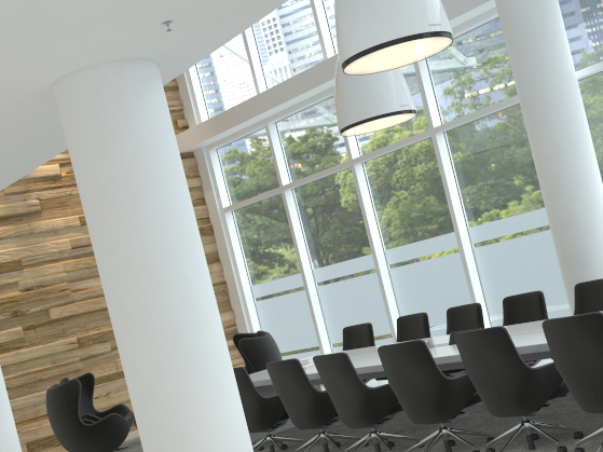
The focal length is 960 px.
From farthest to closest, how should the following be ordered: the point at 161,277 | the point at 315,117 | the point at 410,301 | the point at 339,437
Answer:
the point at 315,117 → the point at 410,301 → the point at 339,437 → the point at 161,277

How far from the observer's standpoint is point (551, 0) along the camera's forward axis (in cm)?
1081

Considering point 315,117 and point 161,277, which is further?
point 315,117

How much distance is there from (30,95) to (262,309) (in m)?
10.5

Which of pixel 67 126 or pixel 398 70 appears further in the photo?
pixel 398 70

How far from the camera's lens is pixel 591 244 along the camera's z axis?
10.6 metres

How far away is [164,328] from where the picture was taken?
5547mm

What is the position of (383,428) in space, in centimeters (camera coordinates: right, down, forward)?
(81, 199, 930)

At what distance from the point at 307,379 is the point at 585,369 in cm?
284

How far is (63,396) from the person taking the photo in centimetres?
1110

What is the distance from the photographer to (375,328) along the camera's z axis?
47.3 ft

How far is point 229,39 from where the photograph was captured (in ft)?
19.2

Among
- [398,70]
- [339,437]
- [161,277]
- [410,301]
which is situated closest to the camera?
[161,277]

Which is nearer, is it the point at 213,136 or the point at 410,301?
the point at 410,301

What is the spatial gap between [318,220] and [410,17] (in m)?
8.08

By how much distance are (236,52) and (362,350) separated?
7104mm

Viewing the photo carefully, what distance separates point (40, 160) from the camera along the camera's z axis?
796 centimetres

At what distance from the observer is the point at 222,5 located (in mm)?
5187

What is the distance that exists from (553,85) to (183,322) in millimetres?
6501

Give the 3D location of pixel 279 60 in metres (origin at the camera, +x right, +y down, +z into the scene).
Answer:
(-0.34, -2.55, 15.15)

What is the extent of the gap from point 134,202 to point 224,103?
35.3 ft

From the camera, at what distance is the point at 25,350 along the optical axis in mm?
14111

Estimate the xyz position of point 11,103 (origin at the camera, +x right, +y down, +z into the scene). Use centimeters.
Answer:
(-181, -76, 600)
